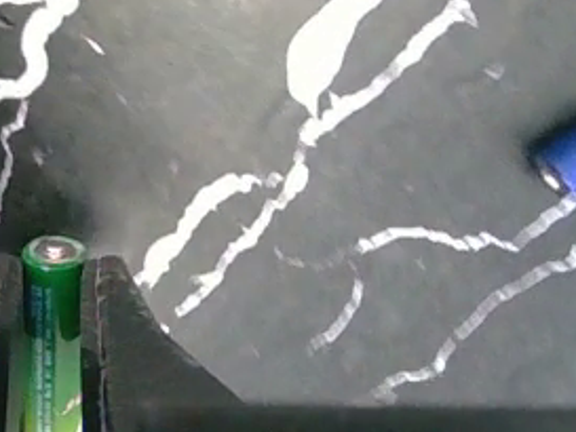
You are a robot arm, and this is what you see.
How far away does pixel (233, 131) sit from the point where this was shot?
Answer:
0.157 meters
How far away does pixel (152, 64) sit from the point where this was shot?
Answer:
0.147 meters
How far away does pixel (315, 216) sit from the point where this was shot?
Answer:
0.171 meters
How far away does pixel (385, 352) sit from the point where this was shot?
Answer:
0.191 meters
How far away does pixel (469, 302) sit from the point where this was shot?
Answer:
0.192 meters
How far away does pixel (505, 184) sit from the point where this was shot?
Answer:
0.182 meters
